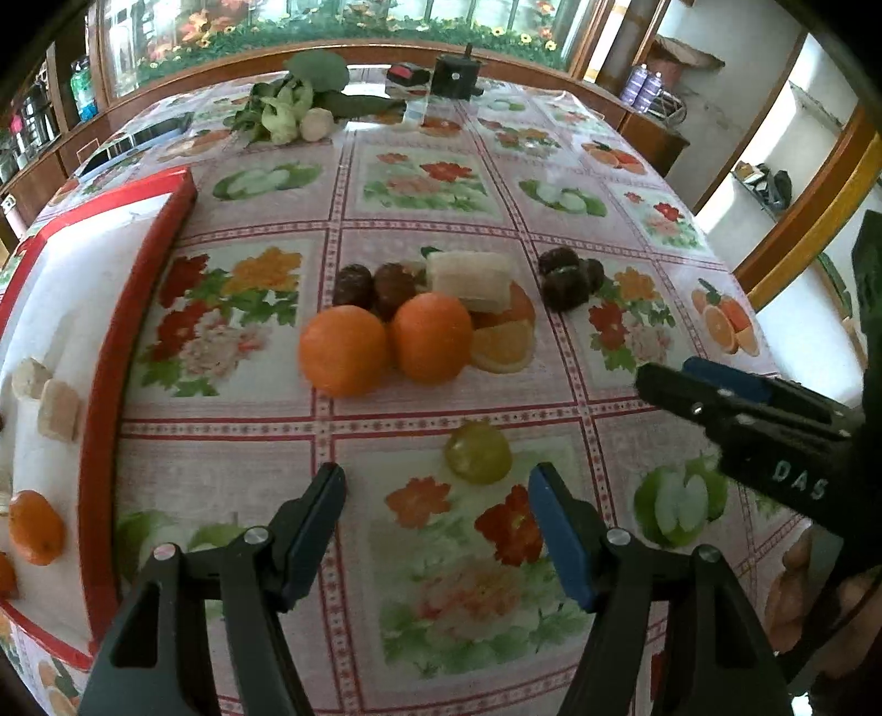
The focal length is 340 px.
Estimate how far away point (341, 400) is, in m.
0.136
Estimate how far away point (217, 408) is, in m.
0.124
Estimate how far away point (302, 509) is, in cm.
8.5
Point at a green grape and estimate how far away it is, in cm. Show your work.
Position in the image: (476, 451)
Opposite edges: (450, 435), (508, 471)
Size in pixels = √((508 − 450)² + (471 − 435)²) = 68 px
Actual size ≈ 2.6 cm
Distance from the camera = focal length × actual size ÷ size in pixels = 340 × 2.6 ÷ 68 = 13.0 cm
